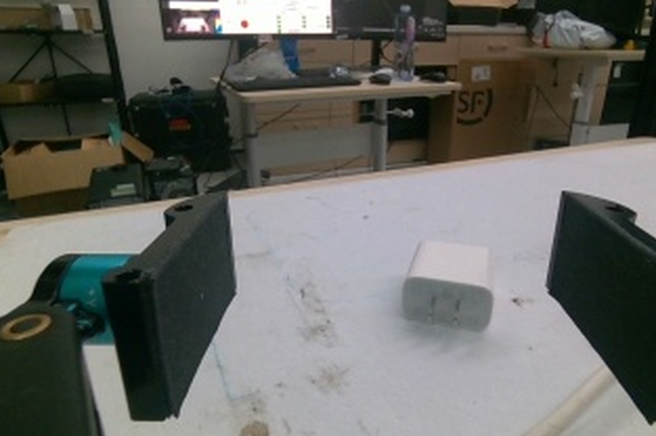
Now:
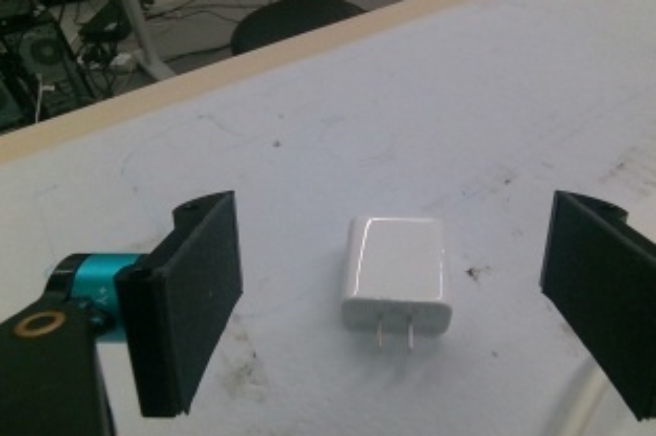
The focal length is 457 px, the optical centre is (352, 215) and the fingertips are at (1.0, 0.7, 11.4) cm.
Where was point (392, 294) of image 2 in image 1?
[443, 277]
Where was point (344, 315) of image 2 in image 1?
[405, 301]
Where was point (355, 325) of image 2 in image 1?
[413, 312]
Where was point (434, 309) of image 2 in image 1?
[478, 294]
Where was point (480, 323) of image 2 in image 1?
[520, 330]
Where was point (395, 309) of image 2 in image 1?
[446, 292]
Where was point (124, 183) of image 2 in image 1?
[247, 224]
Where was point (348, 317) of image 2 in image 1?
[408, 301]
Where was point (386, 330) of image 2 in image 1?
[438, 317]
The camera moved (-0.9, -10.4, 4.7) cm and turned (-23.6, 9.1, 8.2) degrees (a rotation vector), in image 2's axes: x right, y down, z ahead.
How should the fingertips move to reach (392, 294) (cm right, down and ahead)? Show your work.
In image 1: (443, 277)
Lens distortion: small
With the camera's turn undone = (443, 277) rotated by (23.6, -9.1, -8.2) degrees = (364, 77)
Disparity in y = 77 - 294 = -217 px
Pixels from centre = 77 - 215 = -138 px
Depth = (focal length × move down - pixels from centre × move ahead) / disparity = (457 × (-10.4) - (-138) × 4.7) / (-217) = (-4752.8 - (-648.6)) / (-217) = -4104.2 / (-217) = 18.9 cm
Right of the camera = (x - centre x) × depth / focal length = (392 - 352) × 18.9 / 457 = 1.7 cm
Down from the camera = (y - centre y) × depth / focal length = (294 - 215) × 18.9 / 457 = 3.3 cm
Offset = (right, down, depth) - fingertips = (1.7, 3.3, 18.9) - (1.0, 0.7, 11.4) = (0.7, 2.6, 7.5) cm
Would closing now pinch that exact spot? no
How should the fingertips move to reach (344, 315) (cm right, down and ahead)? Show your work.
In image 1: (405, 301)
Lens distortion: small
With the camera's turn undone = (405, 301) rotated by (23.6, -9.1, -8.2) degrees = (330, 107)
Disparity in y = 107 - 315 = -208 px
Pixels from centre = 107 - 215 = -108 px
Depth = (focal length × move down - pixels from centre × move ahead) / disparity = (457 × (-10.4) - (-108) × 4.7) / (-208) = (-4752.8 - (-507.6)) / (-208) = -4245.2 / (-208) = 20.4 cm
Right of the camera = (x - centre x) × depth / focal length = (344 - 352) × 20.4 / 457 = -0.4 cm
Down from the camera = (y - centre y) × depth / focal length = (315 - 215) × 20.4 / 457 = 4.5 cm
Offset = (right, down, depth) - fingertips = (-0.4, 4.5, 20.4) - (1.0, 0.7, 11.4) = (-1.4, 3.8, 9.0) cm
Would closing now pinch that exact spot? no
